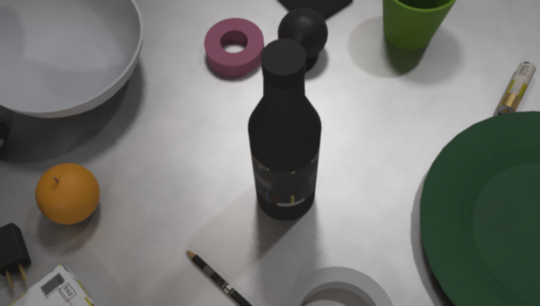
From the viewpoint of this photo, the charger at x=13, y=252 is 21.3 in away.
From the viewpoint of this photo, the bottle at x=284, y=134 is 16.9 in away.
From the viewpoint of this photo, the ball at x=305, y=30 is 24.1 in away.
